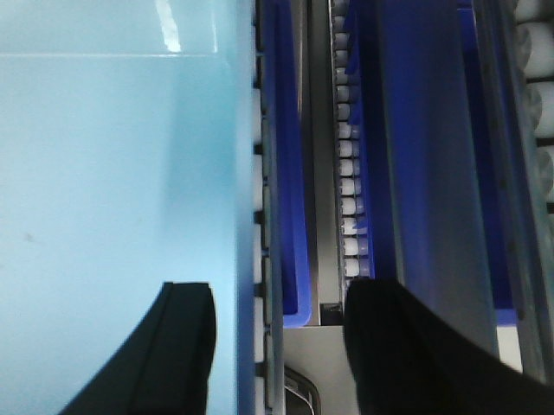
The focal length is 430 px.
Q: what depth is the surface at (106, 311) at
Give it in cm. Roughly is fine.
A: Somewhere near 21 cm.
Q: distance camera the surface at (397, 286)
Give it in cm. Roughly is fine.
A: About 11 cm.
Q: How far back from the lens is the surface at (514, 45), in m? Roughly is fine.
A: Somewhere near 0.22 m.
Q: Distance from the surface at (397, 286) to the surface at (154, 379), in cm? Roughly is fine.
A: About 6 cm, straight-line.
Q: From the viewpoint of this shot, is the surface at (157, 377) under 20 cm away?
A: yep
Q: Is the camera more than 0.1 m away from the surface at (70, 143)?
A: yep
